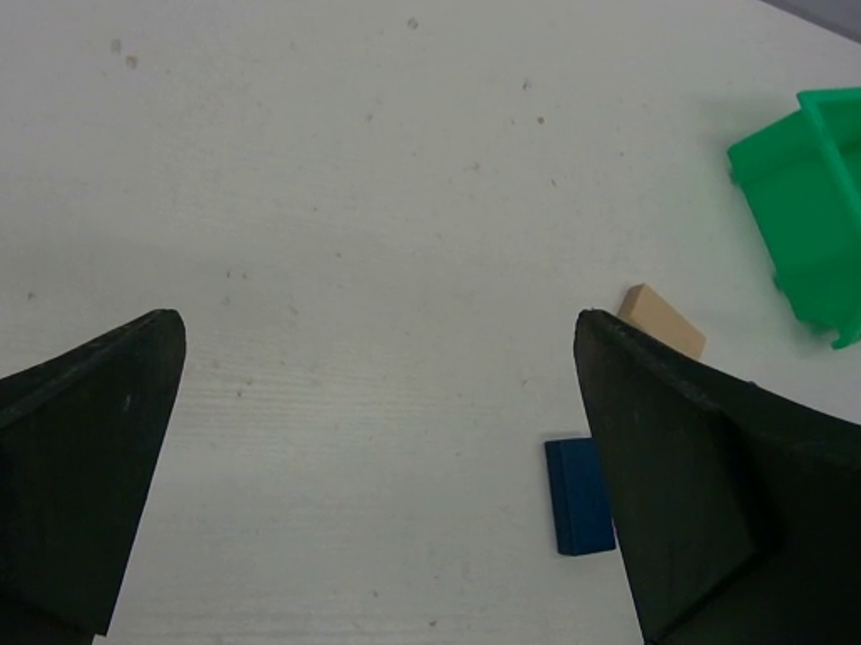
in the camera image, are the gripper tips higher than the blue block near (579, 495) Yes.
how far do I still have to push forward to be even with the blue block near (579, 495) 54 millimetres or so.
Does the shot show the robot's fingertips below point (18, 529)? No.
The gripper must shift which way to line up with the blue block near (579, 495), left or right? Right, judging by the image.
